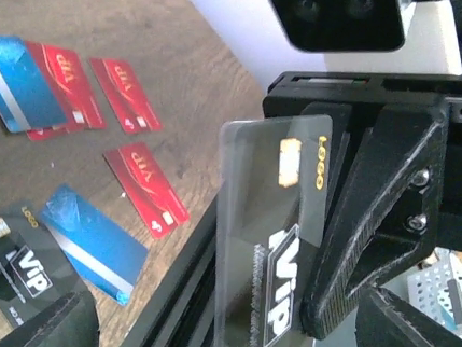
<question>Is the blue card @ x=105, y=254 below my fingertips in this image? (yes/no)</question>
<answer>no</answer>
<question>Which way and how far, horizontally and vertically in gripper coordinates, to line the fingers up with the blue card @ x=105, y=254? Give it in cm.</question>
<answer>8.8 to the left, then 11.8 down</answer>
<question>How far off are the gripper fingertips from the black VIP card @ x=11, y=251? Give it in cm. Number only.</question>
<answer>21.0</answer>
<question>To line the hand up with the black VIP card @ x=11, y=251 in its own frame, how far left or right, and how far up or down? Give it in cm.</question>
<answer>13.2 to the left, then 8.7 down</answer>
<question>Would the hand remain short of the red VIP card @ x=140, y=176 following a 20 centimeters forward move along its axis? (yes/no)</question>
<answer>yes</answer>
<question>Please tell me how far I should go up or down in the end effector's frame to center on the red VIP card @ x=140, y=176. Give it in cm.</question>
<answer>9.8 down</answer>
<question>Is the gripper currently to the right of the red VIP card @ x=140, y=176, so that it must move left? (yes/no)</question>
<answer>yes</answer>
